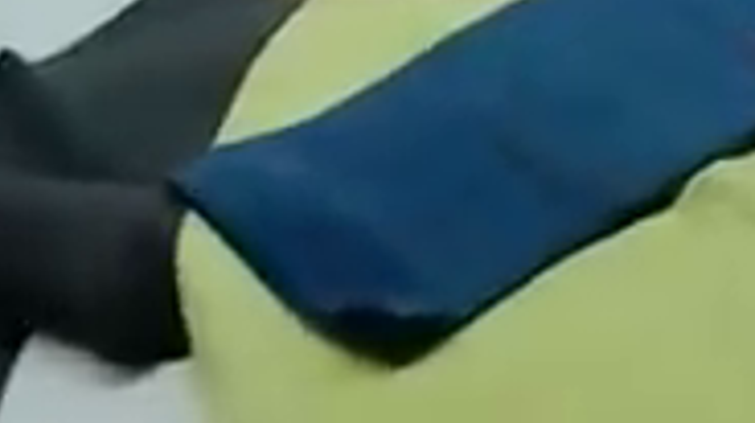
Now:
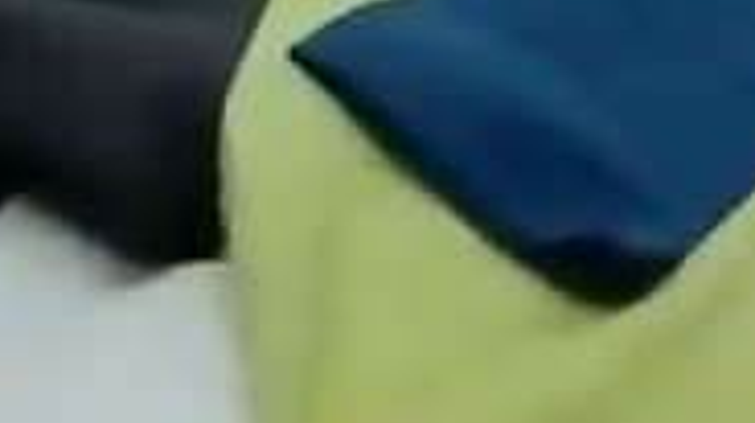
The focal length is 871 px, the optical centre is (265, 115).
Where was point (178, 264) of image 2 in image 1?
[159, 364]
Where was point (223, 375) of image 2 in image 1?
out of view
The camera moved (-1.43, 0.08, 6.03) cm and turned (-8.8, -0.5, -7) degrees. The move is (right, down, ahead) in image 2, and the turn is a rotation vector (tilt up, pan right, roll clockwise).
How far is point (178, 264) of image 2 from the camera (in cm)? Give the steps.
In image 1: (159, 364)
Lens distortion: too large to triangulate
Estimated depth: about 15.9 cm
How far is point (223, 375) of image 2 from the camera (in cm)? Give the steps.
In image 1: out of view, so can't triangulate
Estimated depth: about 14.3 cm
